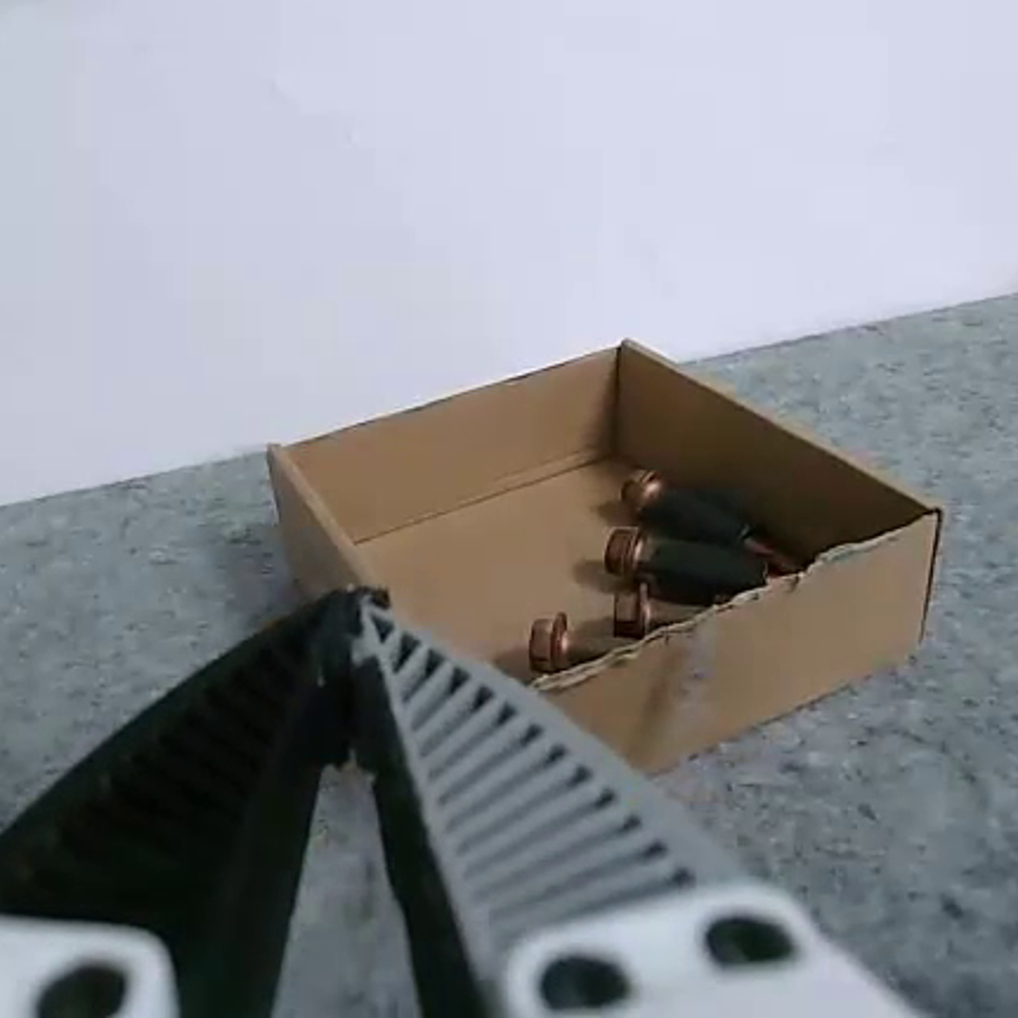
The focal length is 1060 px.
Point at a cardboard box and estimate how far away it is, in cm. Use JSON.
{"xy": [473, 504], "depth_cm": 41.5}
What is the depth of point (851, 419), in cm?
44.5
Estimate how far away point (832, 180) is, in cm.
49.4
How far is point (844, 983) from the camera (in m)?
0.069
